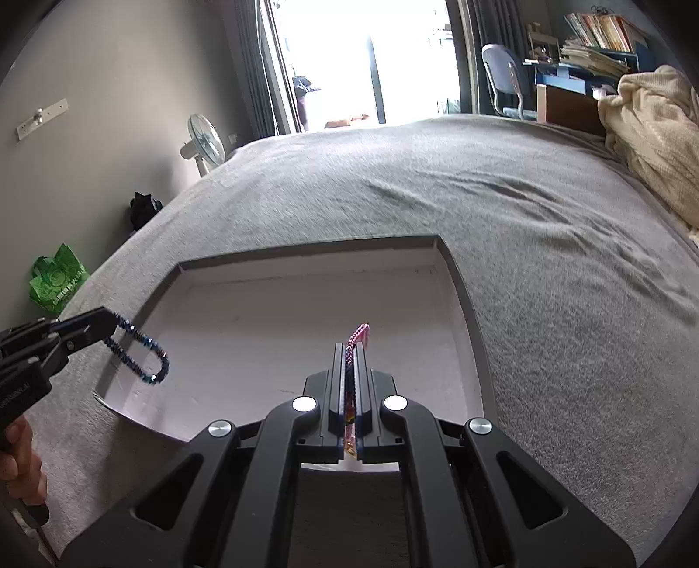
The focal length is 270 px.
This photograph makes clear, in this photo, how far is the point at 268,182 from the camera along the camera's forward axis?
523 millimetres

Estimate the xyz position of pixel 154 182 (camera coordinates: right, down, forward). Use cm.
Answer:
(-122.0, -66.2, 130.2)

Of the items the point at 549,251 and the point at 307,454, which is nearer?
the point at 307,454

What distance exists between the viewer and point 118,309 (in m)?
0.287

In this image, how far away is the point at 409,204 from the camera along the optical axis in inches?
14.00

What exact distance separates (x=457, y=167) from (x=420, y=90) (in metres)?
2.240

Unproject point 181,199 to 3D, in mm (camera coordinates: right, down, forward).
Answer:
(-441, -234, 594)

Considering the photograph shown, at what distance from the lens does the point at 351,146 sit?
645mm

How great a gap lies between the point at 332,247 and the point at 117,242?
155.4 centimetres

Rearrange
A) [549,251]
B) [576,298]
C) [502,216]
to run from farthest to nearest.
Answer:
1. [502,216]
2. [549,251]
3. [576,298]

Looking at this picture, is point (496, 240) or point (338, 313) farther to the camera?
point (496, 240)

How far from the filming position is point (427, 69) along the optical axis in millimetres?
1754

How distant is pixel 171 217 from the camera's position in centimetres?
50.5

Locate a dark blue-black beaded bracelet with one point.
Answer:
[140,352]

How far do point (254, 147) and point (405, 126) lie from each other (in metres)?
0.547

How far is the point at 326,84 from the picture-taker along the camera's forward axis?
2.254 meters

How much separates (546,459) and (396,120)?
108.40 inches

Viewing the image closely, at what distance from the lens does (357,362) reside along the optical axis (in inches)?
4.15
